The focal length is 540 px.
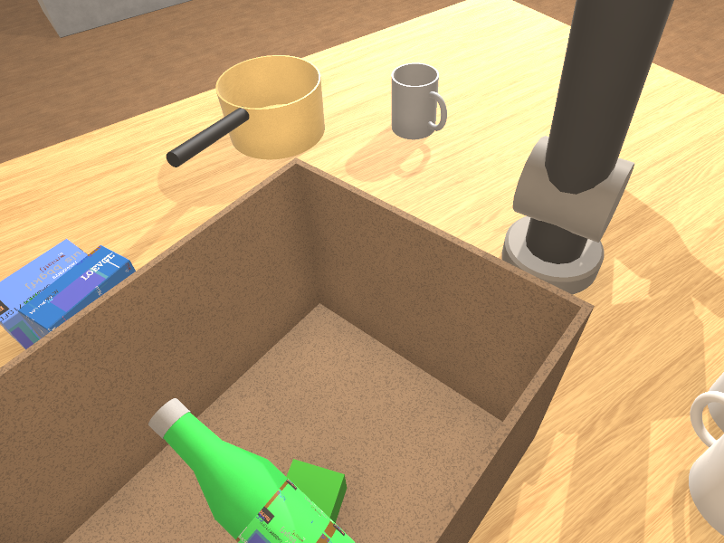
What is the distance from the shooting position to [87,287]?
48.3cm

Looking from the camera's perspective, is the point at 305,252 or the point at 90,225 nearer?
the point at 305,252

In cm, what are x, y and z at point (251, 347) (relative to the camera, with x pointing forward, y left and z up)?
(60.0, 12.4, -8.4)

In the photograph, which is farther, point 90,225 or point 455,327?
point 90,225

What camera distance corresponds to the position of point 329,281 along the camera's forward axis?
2.040 feet

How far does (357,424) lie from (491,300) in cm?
21.4

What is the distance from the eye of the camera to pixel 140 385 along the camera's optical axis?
0.49 m

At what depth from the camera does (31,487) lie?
43.9 cm

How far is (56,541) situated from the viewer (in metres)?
0.49

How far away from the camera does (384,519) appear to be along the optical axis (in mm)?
503

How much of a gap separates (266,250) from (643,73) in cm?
37.5

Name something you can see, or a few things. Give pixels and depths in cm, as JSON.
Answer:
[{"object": "pot", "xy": [264, 124], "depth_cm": 83.3}, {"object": "bottle", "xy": [243, 486], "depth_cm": 41.5}, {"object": "mug", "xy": [416, 101], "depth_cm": 85.1}]

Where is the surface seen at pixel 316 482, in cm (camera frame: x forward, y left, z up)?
(49.3, 4.2, -19.4)

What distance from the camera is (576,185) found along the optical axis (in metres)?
0.56

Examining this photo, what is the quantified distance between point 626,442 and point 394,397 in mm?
239

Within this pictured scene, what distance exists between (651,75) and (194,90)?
1.90m

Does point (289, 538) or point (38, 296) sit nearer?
point (289, 538)

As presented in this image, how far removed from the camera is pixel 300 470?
501mm
